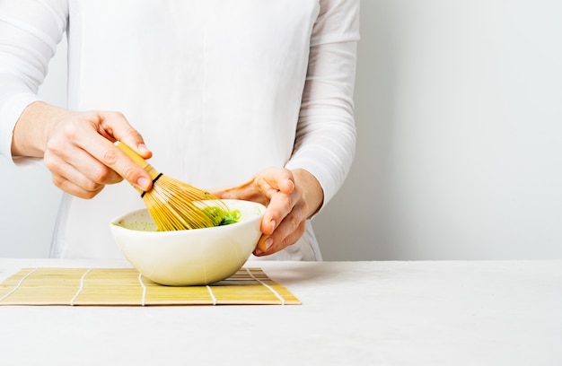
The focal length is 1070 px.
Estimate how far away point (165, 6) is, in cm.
124.9
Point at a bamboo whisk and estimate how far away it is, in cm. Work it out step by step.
Location: (175, 200)
Endpoints: (115, 143), (215, 225)
Size in the image = sqrt((215 - 115)^2 + (225 - 143)^2) = 129 px
Actual size: about 12.0 cm
Depth = focal length * actual size / size in the image = 1070 * 12.0 / 129 = 99.5 cm
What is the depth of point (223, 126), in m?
1.284
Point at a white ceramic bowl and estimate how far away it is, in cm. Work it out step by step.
Location: (188, 246)
Endpoints: (122, 251), (257, 240)
Size in the image = sqrt((257 - 122)^2 + (251 - 240)^2) = 135 px
Actual size: about 12.2 cm
Depth = focal length * actual size / size in the image = 1070 * 12.2 / 135 = 96.7 cm
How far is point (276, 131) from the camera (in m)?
1.307
